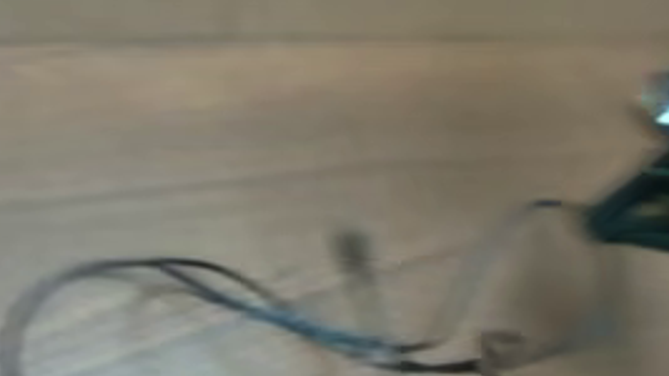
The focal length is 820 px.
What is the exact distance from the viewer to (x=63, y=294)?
56.0 centimetres

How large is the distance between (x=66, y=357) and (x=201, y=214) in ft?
0.530

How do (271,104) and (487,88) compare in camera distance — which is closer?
(271,104)

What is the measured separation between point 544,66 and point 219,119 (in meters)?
0.419

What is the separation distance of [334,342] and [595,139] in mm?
430

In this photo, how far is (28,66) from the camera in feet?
2.222

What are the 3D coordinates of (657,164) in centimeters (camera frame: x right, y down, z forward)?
(21.1, -1.5, 53.5)

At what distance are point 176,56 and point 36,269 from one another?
0.259 m

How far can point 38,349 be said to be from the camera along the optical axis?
529 millimetres

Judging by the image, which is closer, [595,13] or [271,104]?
[271,104]

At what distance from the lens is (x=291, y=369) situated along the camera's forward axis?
23.06 inches

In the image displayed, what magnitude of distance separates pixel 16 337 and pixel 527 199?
48.2 cm

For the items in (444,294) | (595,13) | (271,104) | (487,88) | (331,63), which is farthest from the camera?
(595,13)

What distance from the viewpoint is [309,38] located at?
2.703ft

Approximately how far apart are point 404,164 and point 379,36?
0.170 meters

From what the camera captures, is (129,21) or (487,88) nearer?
(129,21)

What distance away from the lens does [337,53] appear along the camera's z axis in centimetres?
82.6

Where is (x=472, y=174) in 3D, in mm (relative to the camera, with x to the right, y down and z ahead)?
(132, -13, 786)

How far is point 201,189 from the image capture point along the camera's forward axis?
66.0 cm

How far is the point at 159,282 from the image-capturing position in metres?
0.594

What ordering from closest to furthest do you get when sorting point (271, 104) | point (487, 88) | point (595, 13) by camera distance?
point (271, 104) → point (487, 88) → point (595, 13)

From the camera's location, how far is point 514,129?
33.47 inches

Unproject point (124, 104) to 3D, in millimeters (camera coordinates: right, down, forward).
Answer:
(-178, -70, 688)
